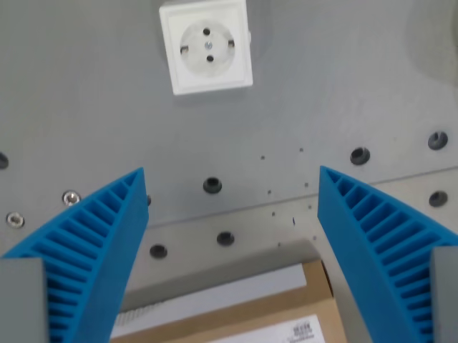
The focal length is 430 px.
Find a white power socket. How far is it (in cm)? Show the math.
Location: (207, 38)
Opposite edges: (166, 49), (250, 39)
Size in pixels = √((250 - 166)² + (49 - 39)²) = 85 px
Physical size ≈ 6.1 cm
Depth = focal length · physical size / size in pixels = 430 · 6.1 / 85 = 30.9 cm
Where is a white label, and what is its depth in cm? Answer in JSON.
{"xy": [303, 330], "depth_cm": 40.0}
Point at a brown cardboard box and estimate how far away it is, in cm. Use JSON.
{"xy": [312, 299], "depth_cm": 39.9}
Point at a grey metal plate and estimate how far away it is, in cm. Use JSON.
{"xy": [352, 74], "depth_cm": 37.1}
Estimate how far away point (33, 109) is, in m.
0.38
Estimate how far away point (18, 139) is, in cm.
39.0
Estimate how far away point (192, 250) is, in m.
0.44
